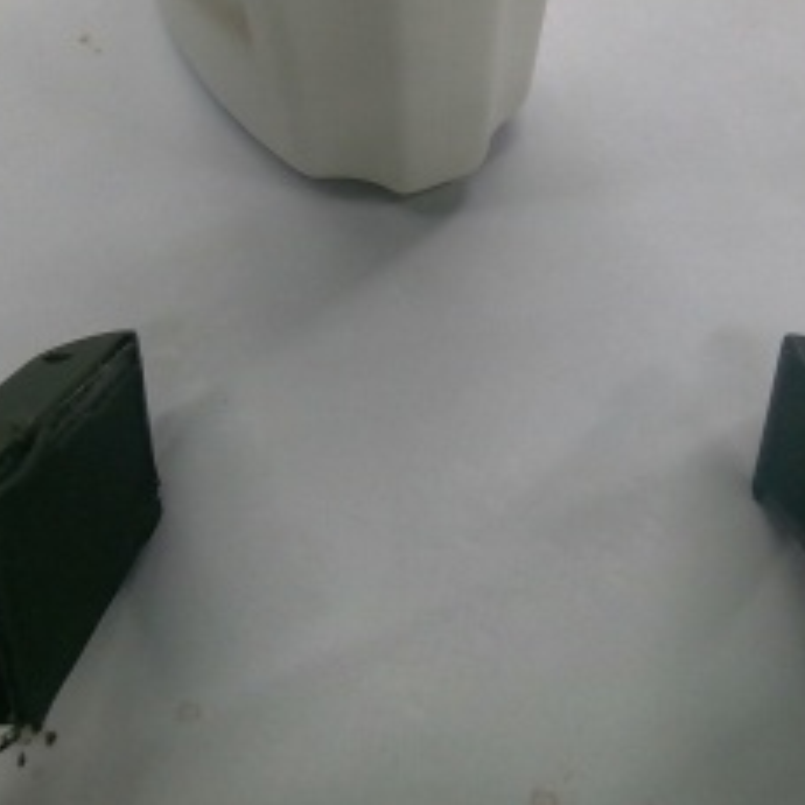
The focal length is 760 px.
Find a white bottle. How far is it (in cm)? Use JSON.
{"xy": [365, 64], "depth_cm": 9.7}
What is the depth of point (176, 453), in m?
0.105
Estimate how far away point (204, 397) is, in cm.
10.8
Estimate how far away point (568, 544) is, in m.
0.101
